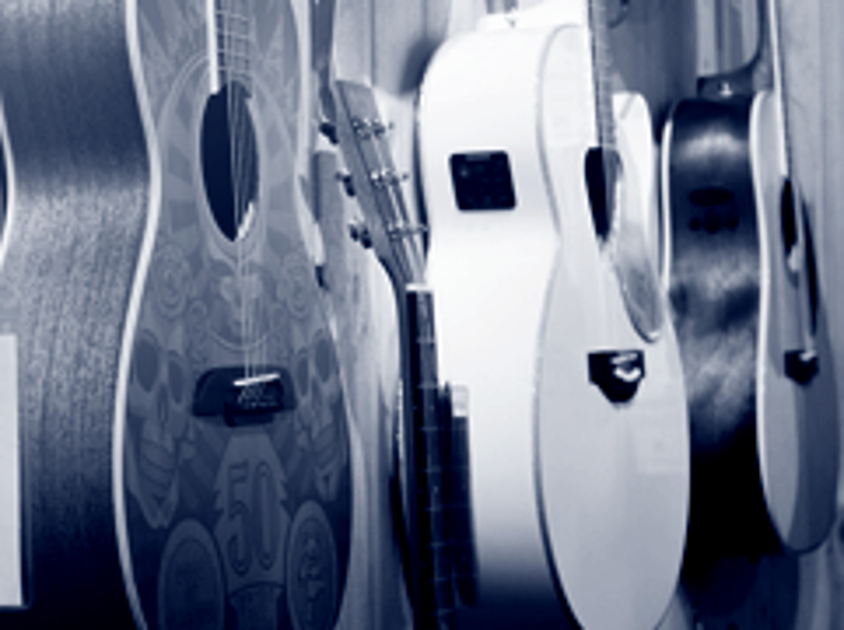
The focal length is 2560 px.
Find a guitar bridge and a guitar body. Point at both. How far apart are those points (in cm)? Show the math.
Guitar bridge: pixel (243, 393), depth: about 158.2 cm
Guitar body: pixel (548, 341), depth: about 189.1 cm
Difference across the image: about 24.4 cm
Depth difference = 189.1 - 158.2 = 30.9 cm
Total distance = sqrt(difference across the image^2 + depth difference^2) = sqrt(24.4^2 + 30.9^2) = 39.4 cm
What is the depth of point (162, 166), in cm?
152.8
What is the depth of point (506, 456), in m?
1.88
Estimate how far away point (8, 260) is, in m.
1.54
